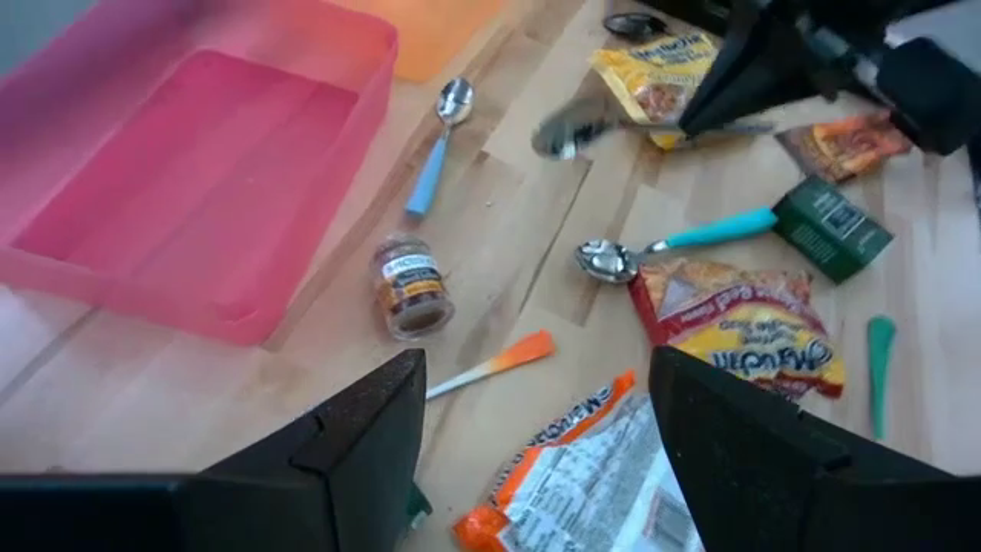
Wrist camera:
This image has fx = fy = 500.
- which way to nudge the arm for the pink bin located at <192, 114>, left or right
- Left
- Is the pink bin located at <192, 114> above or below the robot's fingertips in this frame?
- Above
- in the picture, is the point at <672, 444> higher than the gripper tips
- No
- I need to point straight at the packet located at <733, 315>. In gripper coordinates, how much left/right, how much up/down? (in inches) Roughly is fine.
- Right by 6 inches, down by 3 inches
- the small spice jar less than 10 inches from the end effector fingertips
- Yes
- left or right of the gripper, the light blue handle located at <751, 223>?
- Right
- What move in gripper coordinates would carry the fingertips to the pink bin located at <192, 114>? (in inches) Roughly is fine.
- Left by 10 inches, up by 2 inches, forward by 12 inches
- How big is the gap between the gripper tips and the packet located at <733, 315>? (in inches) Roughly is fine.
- Roughly 10 inches
